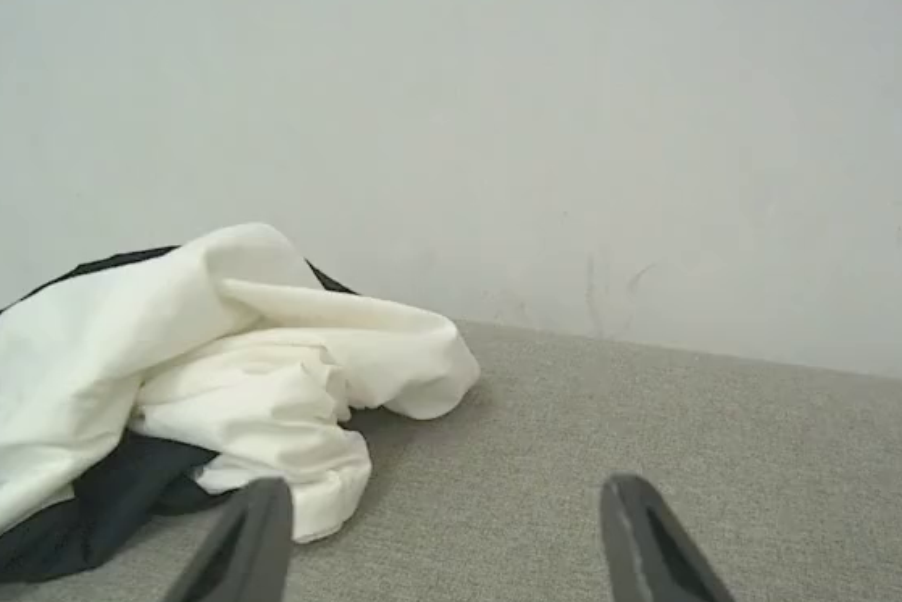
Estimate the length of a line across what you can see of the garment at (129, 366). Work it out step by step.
Physical size ≈ 10.8 cm
Edges: (113, 258), (151, 514)
Apparent size = √((151 − 113)² + (514 − 258)²) = 259 px
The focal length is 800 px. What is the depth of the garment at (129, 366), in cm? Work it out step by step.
Depth = focal length × physical size / apparent size = 800 × 10.8 / 259 = 33.4 cm
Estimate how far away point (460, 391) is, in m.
0.381
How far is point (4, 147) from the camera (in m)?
0.762
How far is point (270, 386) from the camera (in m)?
0.306
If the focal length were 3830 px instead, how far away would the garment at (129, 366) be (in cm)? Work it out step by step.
Depth = focal length × physical size / apparent size = 3830 × 10.8 / 259 = 159.7 cm
